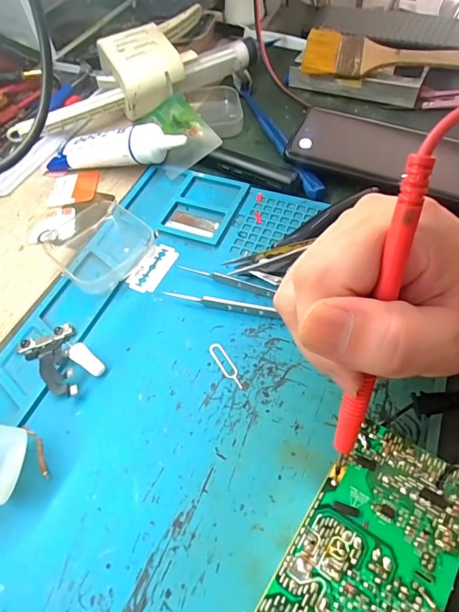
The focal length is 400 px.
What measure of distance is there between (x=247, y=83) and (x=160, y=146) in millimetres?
137

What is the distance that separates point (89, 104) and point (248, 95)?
15.1cm

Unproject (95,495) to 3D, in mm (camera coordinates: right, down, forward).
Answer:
(-67, 94, 198)

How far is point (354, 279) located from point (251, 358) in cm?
11.9

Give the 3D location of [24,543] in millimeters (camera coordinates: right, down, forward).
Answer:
(-97, 112, 188)

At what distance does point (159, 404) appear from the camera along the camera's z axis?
22.4 centimetres

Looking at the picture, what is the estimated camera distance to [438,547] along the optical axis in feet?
0.516

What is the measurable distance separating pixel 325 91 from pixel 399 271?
33.5 centimetres

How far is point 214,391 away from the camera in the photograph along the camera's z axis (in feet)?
0.741

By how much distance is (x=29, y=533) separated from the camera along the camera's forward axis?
0.624 feet

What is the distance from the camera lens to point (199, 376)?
0.232m

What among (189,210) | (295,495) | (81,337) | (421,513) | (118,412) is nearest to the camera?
(421,513)

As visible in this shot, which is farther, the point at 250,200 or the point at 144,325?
the point at 250,200

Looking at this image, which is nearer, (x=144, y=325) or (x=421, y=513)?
(x=421, y=513)

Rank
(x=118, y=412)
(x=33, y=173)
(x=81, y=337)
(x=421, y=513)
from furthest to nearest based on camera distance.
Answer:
1. (x=33, y=173)
2. (x=81, y=337)
3. (x=118, y=412)
4. (x=421, y=513)

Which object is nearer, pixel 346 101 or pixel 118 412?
pixel 118 412

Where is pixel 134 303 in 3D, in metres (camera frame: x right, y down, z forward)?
(-0.063, -0.002, 0.264)

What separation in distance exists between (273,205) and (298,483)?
0.199 m

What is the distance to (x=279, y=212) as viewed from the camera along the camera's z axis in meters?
0.304

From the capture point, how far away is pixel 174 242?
0.956 feet

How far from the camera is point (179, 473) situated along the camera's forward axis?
203mm

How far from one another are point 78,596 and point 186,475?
6.7 cm

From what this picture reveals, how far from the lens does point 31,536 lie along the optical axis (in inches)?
7.47
